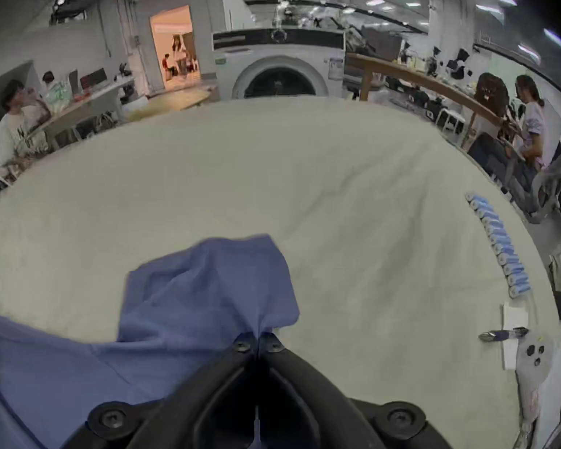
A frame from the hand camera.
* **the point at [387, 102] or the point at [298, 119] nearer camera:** point at [298, 119]
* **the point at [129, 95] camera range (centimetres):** 235.0
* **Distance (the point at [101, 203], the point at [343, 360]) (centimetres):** 37.5
